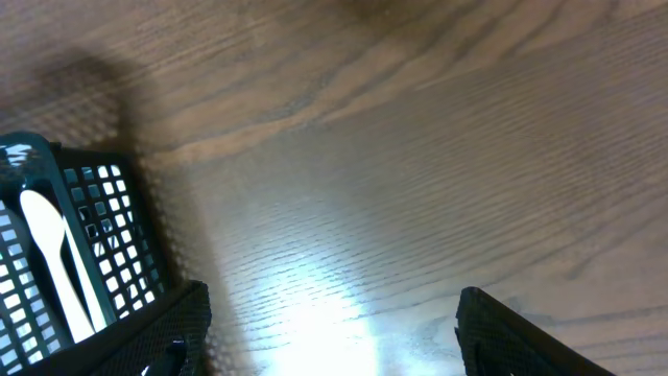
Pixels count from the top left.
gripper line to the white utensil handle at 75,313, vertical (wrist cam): Down: 14.4 cm
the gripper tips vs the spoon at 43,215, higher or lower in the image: Lower
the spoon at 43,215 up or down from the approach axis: Down
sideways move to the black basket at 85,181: Left: 15.9 cm
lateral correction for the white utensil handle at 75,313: Left
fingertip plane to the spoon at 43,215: 16.3 cm
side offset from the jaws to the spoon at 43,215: Left: 23.4 cm
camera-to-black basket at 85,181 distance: 21.6 cm
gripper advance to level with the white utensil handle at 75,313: 13.9 cm
